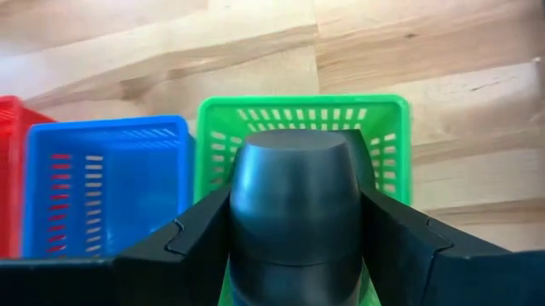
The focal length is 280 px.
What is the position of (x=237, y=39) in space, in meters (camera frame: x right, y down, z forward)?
(-0.028, -0.090, 0.222)

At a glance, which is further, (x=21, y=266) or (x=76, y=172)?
(x=76, y=172)

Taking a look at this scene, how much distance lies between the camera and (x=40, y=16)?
26.1 cm

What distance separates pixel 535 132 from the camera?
17.9cm

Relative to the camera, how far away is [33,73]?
25.8 centimetres

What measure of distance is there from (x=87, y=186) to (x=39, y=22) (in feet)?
0.571

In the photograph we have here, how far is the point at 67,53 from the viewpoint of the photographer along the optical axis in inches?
9.92

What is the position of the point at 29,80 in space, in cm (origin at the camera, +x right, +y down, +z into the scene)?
(-22.6, -6.8, 25.8)

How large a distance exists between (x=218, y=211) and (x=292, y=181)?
0.023 meters

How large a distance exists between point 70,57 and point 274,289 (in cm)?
28.2

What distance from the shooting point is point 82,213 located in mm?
209

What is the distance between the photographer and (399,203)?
3.54 inches

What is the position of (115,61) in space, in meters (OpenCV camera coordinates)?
(-0.136, -0.080, 0.242)

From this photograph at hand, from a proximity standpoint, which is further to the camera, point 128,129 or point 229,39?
point 229,39

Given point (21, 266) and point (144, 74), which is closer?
point (21, 266)

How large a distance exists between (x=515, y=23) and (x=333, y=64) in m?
0.120

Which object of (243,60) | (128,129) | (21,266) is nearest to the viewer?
(21,266)

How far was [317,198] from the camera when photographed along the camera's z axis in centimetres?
7.7

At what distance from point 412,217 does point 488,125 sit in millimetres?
153

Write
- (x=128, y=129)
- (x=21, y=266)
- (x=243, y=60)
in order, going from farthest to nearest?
1. (x=243, y=60)
2. (x=128, y=129)
3. (x=21, y=266)

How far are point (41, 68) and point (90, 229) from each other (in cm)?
16.1

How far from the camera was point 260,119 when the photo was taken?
16.8cm

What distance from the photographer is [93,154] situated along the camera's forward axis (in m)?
0.218
